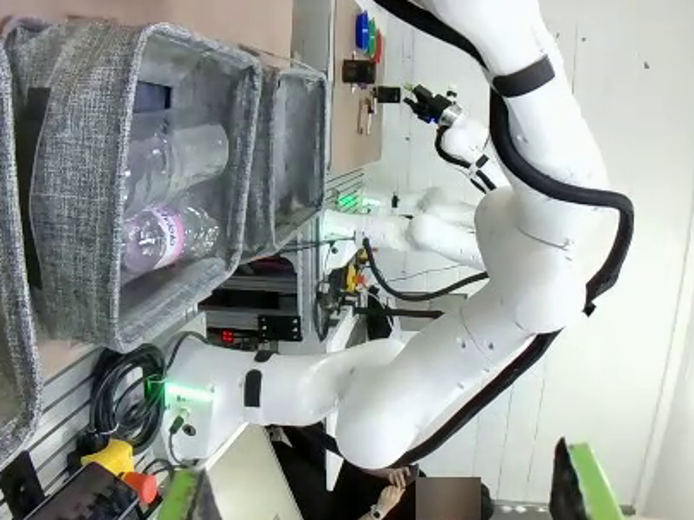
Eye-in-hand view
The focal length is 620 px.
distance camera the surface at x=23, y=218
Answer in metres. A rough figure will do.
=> 0.37
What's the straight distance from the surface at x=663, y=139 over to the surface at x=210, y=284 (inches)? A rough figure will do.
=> 135
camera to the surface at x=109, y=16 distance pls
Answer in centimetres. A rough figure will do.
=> 49
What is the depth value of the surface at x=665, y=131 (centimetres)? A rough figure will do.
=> 327
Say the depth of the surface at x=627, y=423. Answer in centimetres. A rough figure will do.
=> 375
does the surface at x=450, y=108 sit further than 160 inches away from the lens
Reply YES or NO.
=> NO
